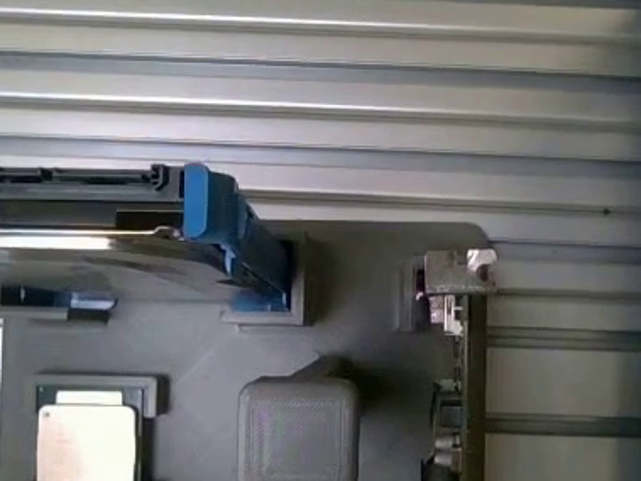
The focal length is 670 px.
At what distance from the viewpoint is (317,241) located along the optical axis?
12.00 inches

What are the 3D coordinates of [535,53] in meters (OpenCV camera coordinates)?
(0.101, -0.087, 0.313)

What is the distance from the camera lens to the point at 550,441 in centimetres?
28.9

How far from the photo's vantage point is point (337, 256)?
0.995 ft

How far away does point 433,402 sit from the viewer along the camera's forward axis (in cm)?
23.3

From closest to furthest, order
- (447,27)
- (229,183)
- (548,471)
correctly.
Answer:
(229,183)
(548,471)
(447,27)

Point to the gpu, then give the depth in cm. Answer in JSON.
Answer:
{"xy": [447, 463], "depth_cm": 21.8}

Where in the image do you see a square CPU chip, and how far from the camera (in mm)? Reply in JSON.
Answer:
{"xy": [87, 449], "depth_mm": 284}

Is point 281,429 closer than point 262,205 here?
Yes

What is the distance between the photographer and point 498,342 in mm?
298

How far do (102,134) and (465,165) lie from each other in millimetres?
170

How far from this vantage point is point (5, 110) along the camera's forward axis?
330 millimetres

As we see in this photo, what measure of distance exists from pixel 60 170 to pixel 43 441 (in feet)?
0.563

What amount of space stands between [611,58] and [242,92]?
17.3 centimetres

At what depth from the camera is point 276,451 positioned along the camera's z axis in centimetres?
15.4

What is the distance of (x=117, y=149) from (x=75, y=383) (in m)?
0.109

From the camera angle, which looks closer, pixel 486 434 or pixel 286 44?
pixel 486 434

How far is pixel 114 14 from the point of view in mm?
332

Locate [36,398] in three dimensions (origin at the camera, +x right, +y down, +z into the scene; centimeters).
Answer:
(-12.3, 6.9, 29.3)
